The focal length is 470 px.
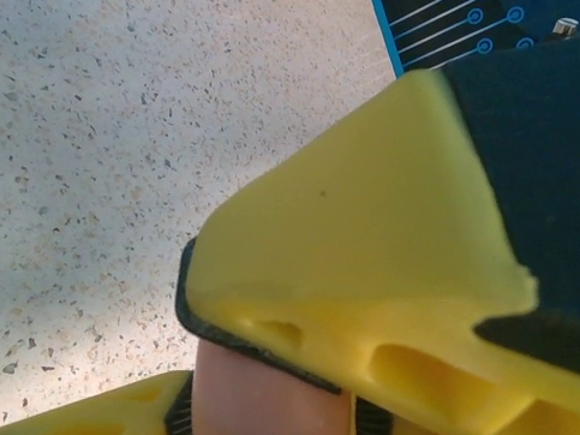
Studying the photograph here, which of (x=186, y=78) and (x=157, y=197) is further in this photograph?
(x=186, y=78)

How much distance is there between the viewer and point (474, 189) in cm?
4.0

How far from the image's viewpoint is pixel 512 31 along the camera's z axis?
0.54 metres

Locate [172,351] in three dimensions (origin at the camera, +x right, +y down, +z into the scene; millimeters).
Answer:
(-50, 56, 194)

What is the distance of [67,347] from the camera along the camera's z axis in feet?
0.52

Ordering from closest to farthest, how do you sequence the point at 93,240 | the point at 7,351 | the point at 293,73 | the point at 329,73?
the point at 7,351
the point at 93,240
the point at 293,73
the point at 329,73

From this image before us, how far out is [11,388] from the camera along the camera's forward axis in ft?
0.46

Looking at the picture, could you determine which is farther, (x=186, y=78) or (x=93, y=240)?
(x=186, y=78)

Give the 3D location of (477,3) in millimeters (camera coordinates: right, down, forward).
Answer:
(218, -250, 552)

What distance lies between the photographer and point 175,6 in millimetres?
254

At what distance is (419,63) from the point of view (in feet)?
1.95

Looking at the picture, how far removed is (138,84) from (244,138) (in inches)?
2.91

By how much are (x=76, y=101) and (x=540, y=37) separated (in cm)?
52.0

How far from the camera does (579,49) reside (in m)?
0.06

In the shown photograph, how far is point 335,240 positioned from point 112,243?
15.8 cm

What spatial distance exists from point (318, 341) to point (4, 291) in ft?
0.45

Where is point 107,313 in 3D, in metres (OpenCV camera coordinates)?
(-0.069, 0.036, 0.174)

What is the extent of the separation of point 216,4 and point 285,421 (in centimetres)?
28.2

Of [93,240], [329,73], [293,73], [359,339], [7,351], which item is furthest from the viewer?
[329,73]

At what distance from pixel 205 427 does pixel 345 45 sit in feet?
1.42

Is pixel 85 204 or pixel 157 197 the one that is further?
pixel 157 197

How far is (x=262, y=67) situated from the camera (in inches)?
12.25

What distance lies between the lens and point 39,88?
0.17 metres
